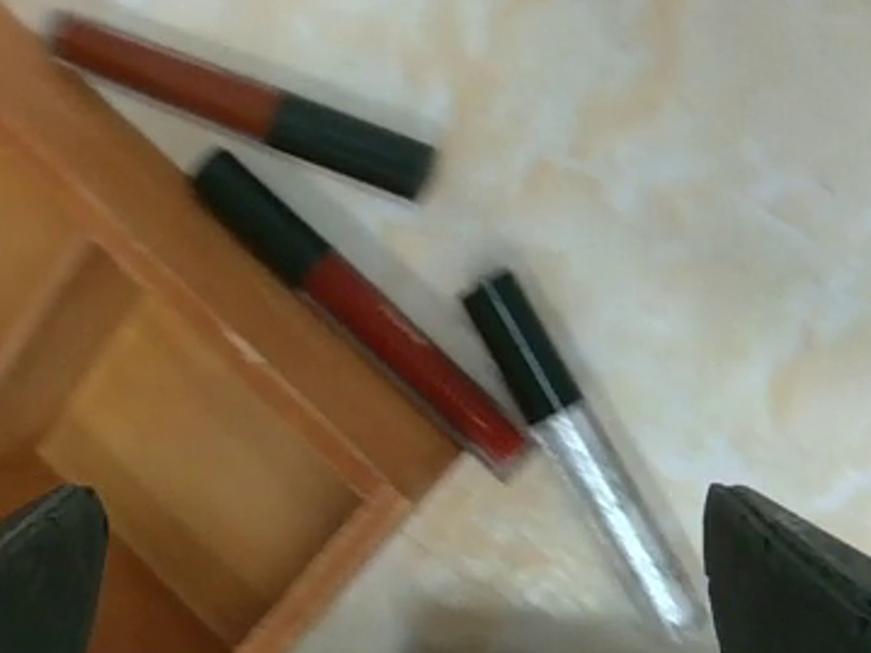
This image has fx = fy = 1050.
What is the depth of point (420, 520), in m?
0.256
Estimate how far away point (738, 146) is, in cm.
21.8
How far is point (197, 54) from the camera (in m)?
0.256
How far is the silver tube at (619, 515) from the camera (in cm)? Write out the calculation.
Physical size ~ 5.8 cm
Opposite edges: (558, 413), (690, 634)
Apparent size = sqrt((690 - 558)**2 + (634 - 413)**2) = 257 px
Distance from the camera = focal length * physical size / apparent size = 1050 * 5.8 / 257 = 23.7 cm
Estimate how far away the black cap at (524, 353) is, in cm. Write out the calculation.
Physical size ~ 3.3 cm
Opposite edges: (483, 281), (557, 412)
Apparent size = sqrt((557 - 483)**2 + (412 - 281)**2) = 150 px
Distance from the camera = focal length * physical size / apparent size = 1050 * 3.3 / 150 = 23.1 cm
